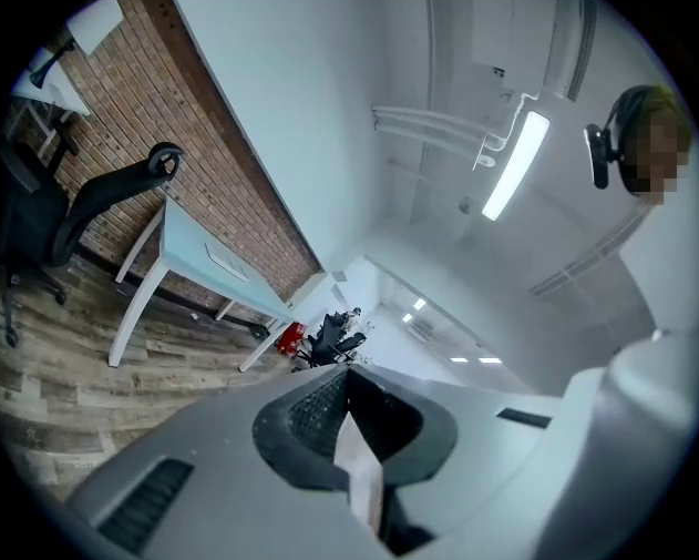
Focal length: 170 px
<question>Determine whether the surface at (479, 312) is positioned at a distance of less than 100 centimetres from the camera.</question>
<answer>no</answer>
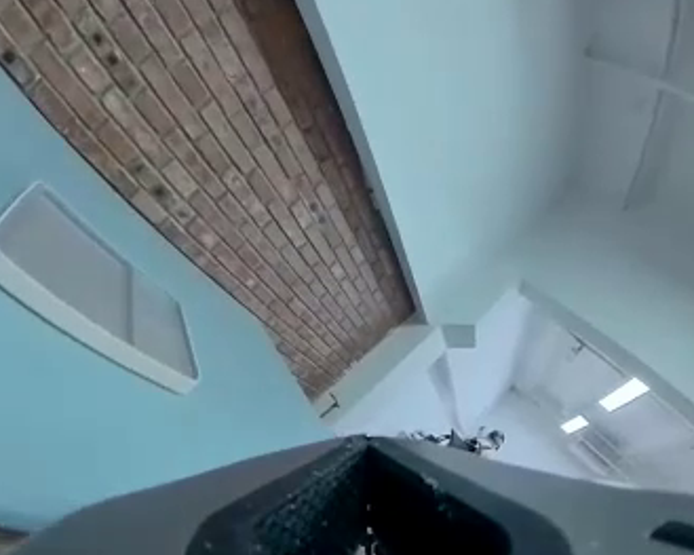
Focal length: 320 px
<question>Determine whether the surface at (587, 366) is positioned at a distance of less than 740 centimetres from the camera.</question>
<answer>yes</answer>
